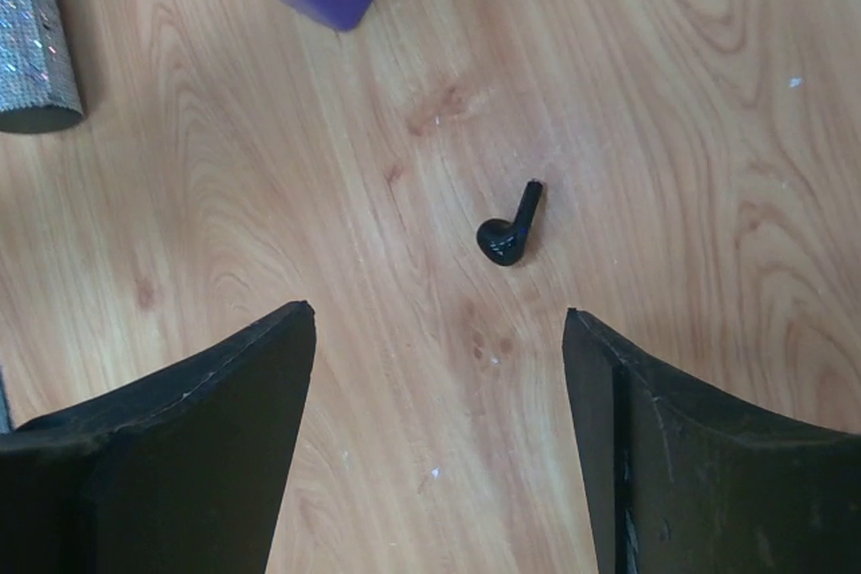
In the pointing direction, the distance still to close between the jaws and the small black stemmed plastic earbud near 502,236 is 0.051 metres.
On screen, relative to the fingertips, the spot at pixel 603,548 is lower.
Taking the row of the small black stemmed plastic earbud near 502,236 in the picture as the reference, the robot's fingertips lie below it.
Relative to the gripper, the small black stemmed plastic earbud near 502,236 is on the right.
